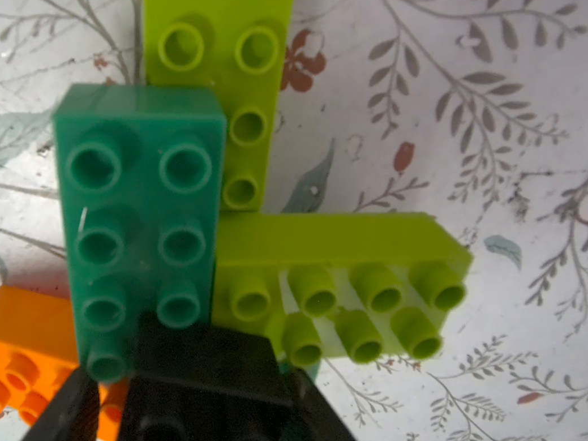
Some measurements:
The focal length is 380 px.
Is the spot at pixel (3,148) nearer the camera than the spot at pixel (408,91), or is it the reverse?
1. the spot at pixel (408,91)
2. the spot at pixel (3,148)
2. the spot at pixel (3,148)
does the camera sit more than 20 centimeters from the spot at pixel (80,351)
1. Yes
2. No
2. No
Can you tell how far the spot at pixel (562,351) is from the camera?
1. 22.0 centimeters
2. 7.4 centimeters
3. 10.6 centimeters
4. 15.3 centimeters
1. 22.0 centimeters
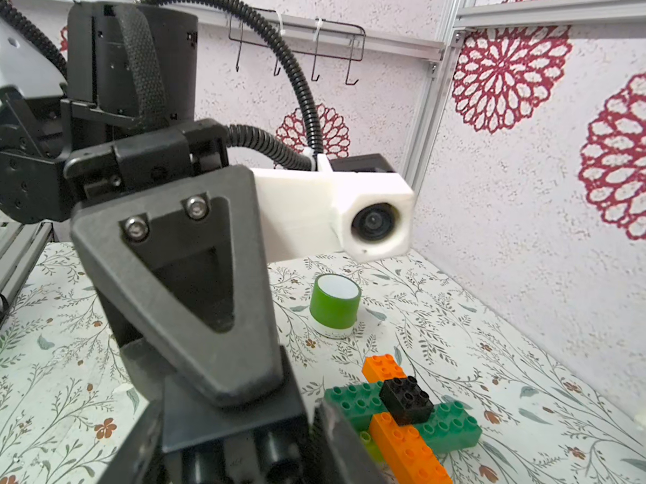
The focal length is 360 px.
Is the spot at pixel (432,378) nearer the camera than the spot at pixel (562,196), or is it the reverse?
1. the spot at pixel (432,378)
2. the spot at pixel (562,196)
1. the spot at pixel (432,378)
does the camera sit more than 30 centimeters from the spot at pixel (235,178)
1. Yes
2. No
2. No
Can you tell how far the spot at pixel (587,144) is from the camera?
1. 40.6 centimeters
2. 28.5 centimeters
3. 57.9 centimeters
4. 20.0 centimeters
3. 57.9 centimeters
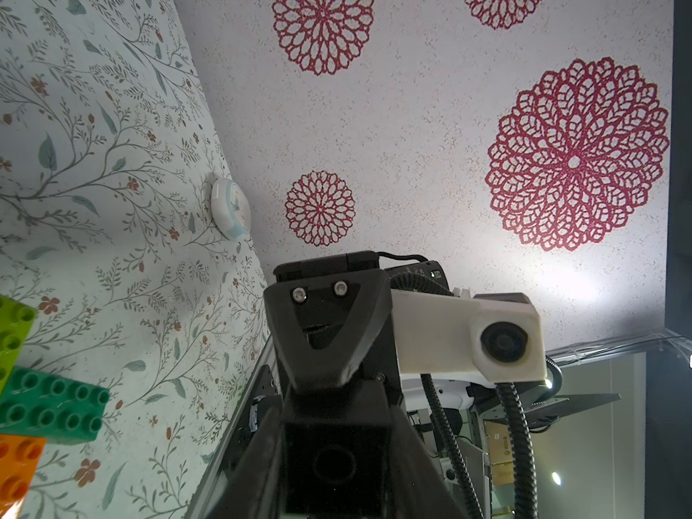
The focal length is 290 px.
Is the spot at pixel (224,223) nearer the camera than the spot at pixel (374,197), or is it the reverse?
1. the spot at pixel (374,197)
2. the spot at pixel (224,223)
2. the spot at pixel (224,223)
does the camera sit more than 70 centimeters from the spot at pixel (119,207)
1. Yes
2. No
2. No
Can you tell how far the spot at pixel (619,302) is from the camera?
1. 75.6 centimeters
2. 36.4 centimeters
1. 75.6 centimeters
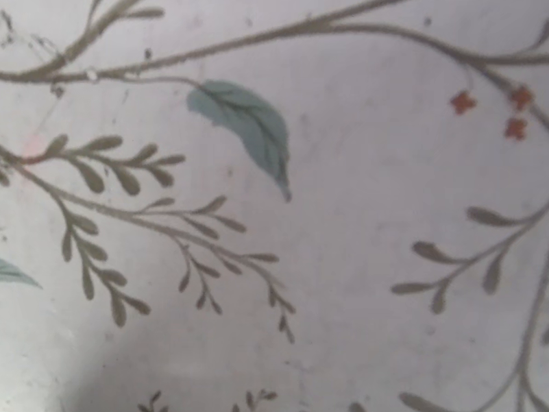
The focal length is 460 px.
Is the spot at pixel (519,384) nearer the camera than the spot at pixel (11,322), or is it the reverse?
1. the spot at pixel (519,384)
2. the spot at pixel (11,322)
2. the spot at pixel (11,322)
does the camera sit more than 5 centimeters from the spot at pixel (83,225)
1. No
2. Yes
2. Yes
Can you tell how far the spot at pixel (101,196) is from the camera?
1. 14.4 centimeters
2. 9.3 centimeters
2. 9.3 centimeters
